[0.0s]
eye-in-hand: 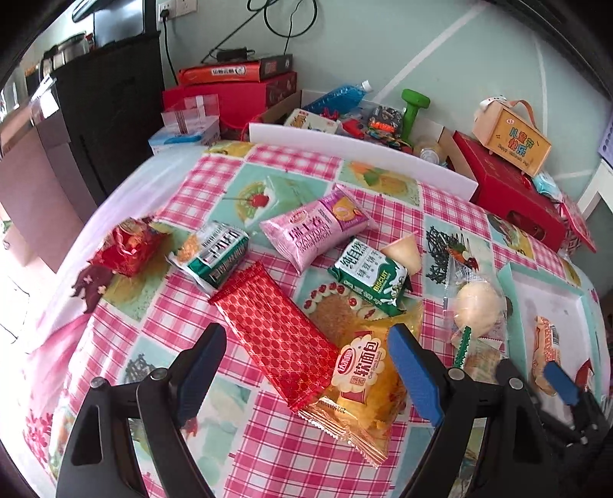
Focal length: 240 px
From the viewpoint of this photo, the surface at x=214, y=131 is 44.5 cm away.
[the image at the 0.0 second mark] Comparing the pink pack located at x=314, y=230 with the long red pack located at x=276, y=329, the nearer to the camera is the long red pack.
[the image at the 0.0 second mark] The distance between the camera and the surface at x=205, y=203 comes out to 26.1 cm.
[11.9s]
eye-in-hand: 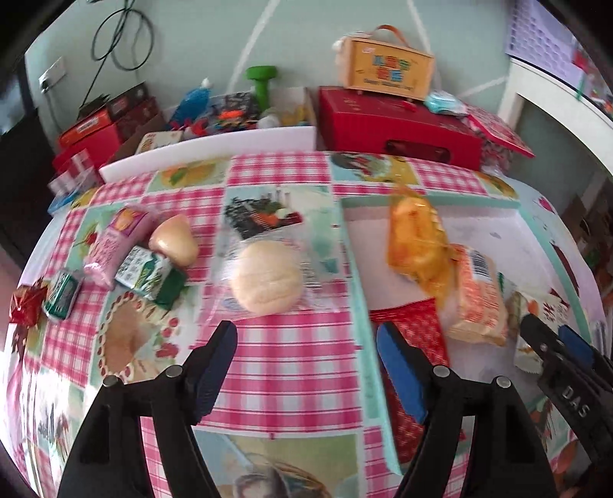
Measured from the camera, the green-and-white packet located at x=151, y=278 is 17.1 cm away.
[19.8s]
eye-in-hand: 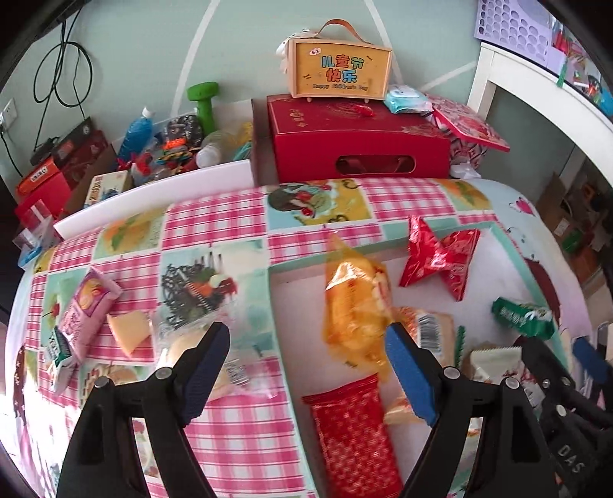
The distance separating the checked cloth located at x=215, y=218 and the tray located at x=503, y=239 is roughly 36.6 cm.
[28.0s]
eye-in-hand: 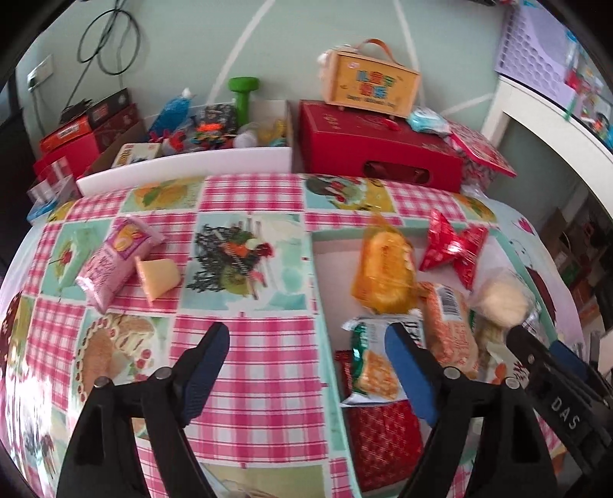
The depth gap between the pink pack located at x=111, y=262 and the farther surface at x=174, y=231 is 6.4 cm.
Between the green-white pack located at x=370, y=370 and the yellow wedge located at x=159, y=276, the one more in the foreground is the green-white pack.
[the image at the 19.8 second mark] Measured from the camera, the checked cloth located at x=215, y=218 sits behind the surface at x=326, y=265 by 6.0 cm.
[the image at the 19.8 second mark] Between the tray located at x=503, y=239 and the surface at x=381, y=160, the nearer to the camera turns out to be the tray located at x=503, y=239.
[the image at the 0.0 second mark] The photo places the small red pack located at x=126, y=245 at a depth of 17.2 cm.
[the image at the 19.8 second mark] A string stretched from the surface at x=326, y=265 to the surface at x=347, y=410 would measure 11.8 cm.
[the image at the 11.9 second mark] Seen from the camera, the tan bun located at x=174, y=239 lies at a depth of 19.0 cm.
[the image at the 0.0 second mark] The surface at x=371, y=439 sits 10.9 cm from the camera.
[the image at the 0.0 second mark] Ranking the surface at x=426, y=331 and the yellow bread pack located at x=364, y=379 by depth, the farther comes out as the surface at x=426, y=331.
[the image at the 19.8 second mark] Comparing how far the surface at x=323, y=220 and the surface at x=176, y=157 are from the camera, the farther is the surface at x=176, y=157.
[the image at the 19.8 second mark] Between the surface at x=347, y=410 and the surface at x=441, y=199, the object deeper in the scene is the surface at x=441, y=199.
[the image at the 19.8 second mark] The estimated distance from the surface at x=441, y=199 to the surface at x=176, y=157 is 47.3 cm.
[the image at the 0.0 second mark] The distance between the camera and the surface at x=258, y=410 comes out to 15.2 cm.
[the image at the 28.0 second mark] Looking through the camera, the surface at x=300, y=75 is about 44.4 cm away.
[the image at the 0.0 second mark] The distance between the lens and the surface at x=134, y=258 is 17.3 cm.
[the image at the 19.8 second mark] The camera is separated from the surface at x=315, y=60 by 32.5 cm.
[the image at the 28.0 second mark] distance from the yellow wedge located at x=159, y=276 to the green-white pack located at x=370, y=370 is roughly 19.0 cm
